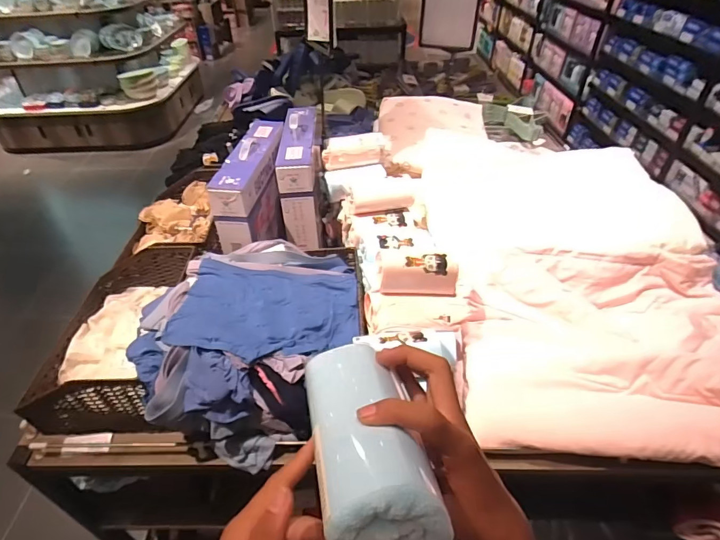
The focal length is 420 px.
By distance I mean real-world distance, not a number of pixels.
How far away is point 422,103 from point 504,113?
457 mm

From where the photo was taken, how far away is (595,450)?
773 mm

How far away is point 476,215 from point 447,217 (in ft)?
0.26

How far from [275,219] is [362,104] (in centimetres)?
120.1

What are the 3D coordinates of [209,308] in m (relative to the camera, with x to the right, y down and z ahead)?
(-0.304, 0.076, 0.823)

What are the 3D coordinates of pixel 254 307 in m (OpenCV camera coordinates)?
(-0.222, 0.076, 0.858)

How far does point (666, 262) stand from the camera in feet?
3.51

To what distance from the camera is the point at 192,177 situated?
1377mm

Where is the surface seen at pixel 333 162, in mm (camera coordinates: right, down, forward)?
(-73, -285, 1107)

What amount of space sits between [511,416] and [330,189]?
0.66 meters

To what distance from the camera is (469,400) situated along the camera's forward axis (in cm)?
87.7

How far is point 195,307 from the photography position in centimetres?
81.8

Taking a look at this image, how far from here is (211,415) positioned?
744mm

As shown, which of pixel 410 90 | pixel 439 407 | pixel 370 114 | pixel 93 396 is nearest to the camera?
pixel 439 407

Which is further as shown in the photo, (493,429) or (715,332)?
(715,332)

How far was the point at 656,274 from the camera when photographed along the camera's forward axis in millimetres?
1096

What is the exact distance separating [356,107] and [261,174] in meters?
1.18

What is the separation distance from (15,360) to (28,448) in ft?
5.13

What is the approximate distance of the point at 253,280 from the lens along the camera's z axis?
0.93 meters

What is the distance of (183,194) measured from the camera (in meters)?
1.34

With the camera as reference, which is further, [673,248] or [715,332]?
[673,248]

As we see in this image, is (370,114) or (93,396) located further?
(370,114)

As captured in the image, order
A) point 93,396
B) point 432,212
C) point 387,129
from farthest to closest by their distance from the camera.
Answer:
point 387,129 → point 432,212 → point 93,396
